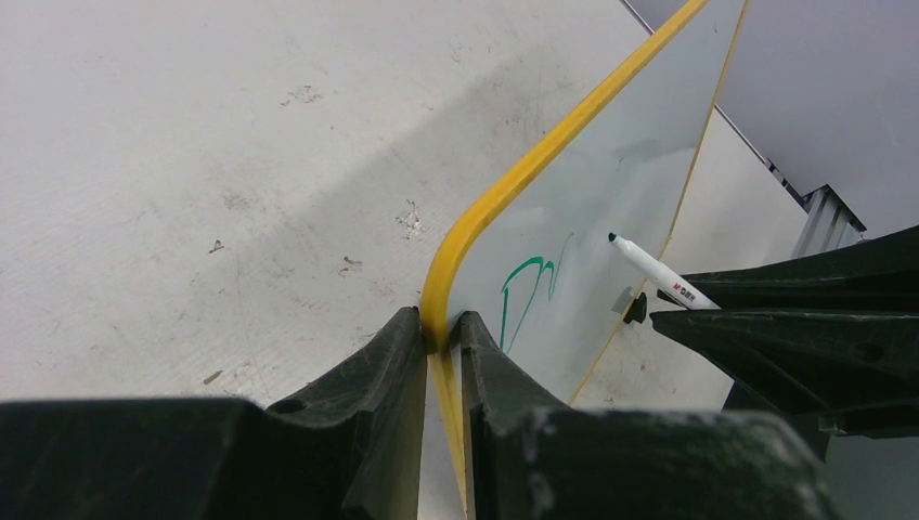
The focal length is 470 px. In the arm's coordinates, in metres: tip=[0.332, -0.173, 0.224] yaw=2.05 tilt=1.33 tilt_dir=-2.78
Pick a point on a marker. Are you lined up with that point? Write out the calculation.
Marker: pixel (661, 274)
Where the gripper would land, going straight down: (440, 319)
Gap right in the image: about 0.116 m
Gap up in the image: about 0.040 m
Image right, in the arm's axes = (cos(yaw), sin(yaw)) = (cos(2.05), sin(2.05)) = (-0.461, 0.887)
Image up, in the arm's axes = (-sin(yaw), cos(yaw)) = (-0.887, -0.461)
Move = gap right * image right + gap up * image up = 0.116 * (-0.461, 0.887) + 0.040 * (-0.887, -0.461) = (-0.089, 0.084) m
New position = tip + move = (0.332, -0.173) + (-0.089, 0.084) = (0.243, -0.089) m
Distance to move = sqrt((-0.089)^2 + 0.084^2) = 0.122 m
Lined up (within 0.02 m)? 0.122 >= 0.02, so no
